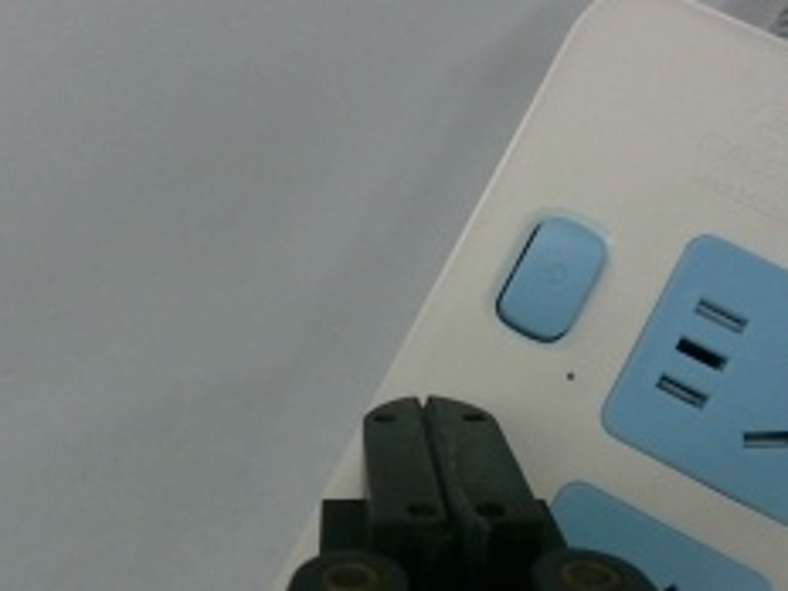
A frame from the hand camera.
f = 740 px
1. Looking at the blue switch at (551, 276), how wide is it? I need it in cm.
That'd be about 1.1 cm.
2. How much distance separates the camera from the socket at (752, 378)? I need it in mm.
It's about 109 mm away.
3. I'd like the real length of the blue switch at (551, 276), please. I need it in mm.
I make the blue switch at (551, 276) about 19 mm.
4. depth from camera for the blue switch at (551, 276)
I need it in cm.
The blue switch at (551, 276) sits about 11.2 cm away.
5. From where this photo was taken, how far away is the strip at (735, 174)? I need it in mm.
Roughly 111 mm.
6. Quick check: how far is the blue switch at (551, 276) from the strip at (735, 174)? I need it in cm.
Around 3.2 cm.
